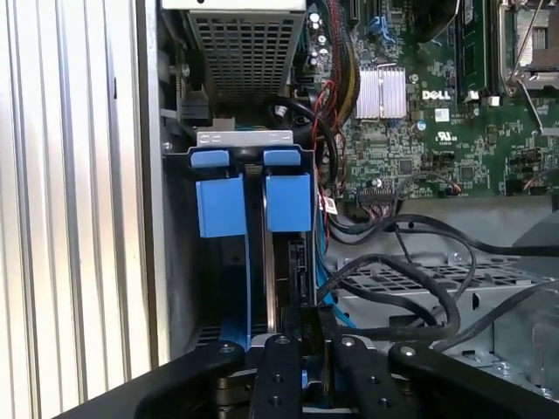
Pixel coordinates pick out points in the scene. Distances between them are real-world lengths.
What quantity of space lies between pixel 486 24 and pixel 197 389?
0.35 meters

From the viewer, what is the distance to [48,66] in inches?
11.53

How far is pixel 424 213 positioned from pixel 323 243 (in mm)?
136

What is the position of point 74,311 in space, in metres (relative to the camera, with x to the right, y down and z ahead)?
(-0.175, 0.083, 0.294)

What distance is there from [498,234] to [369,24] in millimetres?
227

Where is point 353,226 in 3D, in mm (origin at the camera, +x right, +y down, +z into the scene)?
(64, 11, 297)

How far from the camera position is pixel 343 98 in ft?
0.77

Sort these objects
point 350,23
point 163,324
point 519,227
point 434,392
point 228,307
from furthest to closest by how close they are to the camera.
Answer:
point 519,227
point 350,23
point 228,307
point 163,324
point 434,392

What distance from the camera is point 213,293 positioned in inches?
11.31

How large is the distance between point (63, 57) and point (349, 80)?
0.25 m

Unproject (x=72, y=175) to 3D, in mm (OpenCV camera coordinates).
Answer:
(-178, -34, 295)

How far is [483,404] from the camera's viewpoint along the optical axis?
0.08 metres

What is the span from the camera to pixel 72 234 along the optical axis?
29.5cm

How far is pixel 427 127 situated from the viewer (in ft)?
1.00

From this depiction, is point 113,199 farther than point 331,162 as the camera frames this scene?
Yes

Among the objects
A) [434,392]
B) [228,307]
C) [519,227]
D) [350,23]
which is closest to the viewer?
[434,392]

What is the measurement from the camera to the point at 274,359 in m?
0.10

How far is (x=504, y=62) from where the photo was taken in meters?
0.31

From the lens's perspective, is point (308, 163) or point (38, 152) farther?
point (38, 152)

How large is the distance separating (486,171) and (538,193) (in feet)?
0.18

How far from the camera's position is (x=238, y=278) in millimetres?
293

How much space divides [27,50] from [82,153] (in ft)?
0.32
